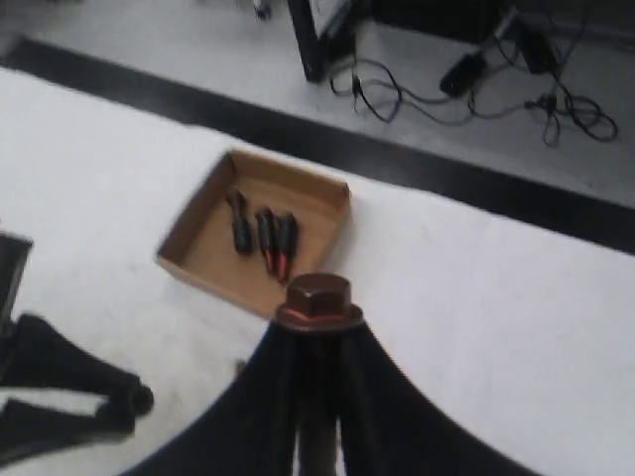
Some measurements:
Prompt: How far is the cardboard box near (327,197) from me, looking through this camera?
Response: Depth: 52.4 centimeters.

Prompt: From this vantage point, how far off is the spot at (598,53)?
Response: I'd estimate 157.0 centimeters.

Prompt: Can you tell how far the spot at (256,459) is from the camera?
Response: Estimated at 6.2 centimeters.

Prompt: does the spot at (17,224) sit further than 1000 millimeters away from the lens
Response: no

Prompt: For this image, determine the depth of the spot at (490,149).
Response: Its depth is about 144.9 centimeters.

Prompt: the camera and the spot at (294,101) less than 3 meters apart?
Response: yes

